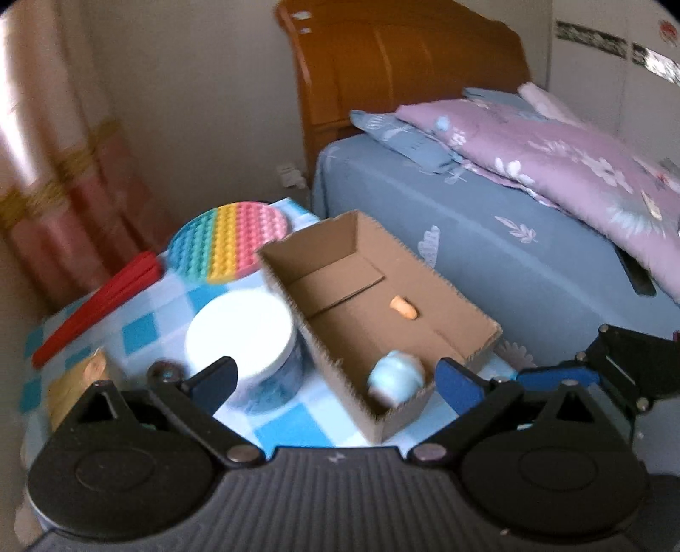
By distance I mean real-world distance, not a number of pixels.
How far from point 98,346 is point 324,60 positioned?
107.3cm

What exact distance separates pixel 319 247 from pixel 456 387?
0.935 ft

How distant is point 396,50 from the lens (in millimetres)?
1017

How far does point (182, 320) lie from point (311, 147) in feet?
3.05

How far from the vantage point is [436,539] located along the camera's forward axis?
0.04 metres

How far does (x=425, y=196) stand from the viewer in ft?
2.49

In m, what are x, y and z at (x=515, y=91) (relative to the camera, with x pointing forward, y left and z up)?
(1.449, -1.103, 1.201)

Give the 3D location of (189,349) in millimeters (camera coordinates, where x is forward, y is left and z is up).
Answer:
(248, 127, -55)

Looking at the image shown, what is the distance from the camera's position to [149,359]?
323 mm

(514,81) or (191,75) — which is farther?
(514,81)

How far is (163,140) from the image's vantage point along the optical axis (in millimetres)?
893

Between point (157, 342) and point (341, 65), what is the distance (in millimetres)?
1073

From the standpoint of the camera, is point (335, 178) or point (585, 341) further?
point (335, 178)

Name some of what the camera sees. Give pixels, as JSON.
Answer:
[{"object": "white-lidded clear jar", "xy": [246, 339]}]

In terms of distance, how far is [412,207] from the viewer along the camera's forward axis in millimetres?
795

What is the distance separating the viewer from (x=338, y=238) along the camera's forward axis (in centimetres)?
39.0

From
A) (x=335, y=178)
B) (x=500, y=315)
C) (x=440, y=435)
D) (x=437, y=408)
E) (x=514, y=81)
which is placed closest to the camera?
(x=440, y=435)

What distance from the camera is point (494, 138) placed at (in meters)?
0.76
